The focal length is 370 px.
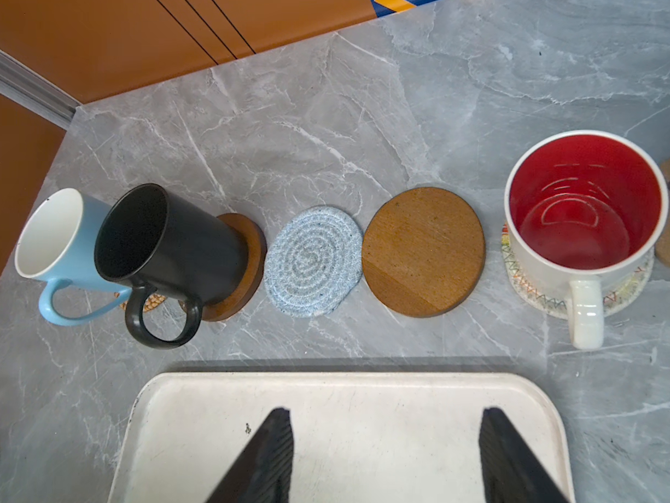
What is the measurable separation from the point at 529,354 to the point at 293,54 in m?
0.444

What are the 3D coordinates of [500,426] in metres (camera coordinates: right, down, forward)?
(0.038, 0.037, 0.082)

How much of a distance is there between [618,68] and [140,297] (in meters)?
0.447

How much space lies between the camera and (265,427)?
0.092 metres

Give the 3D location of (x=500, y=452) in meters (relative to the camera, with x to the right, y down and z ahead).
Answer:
(0.035, 0.040, 0.077)

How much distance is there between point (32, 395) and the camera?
50.1 cm

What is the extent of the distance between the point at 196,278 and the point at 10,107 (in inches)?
23.48

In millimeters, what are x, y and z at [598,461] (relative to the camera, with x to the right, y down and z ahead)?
(167, 124, 221)

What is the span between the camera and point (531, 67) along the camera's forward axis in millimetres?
321

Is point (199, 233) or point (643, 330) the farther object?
point (199, 233)

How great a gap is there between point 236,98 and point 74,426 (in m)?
0.395

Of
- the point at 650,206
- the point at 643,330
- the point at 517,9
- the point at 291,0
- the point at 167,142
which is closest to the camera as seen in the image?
the point at 650,206

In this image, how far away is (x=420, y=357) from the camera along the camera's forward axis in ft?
0.966

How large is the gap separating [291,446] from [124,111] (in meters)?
0.673

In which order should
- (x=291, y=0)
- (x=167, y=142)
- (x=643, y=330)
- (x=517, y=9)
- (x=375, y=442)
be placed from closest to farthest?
(x=643, y=330), (x=375, y=442), (x=517, y=9), (x=291, y=0), (x=167, y=142)

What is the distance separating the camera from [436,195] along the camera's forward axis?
1.040ft

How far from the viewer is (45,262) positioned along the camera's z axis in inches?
16.06

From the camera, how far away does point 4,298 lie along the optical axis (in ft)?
1.975

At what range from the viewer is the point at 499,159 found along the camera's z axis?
310 millimetres

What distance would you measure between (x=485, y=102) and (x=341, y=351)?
0.258 m

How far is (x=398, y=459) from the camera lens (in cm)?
27.8

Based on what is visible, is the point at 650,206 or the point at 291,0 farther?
the point at 291,0

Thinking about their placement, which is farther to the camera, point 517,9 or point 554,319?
point 517,9
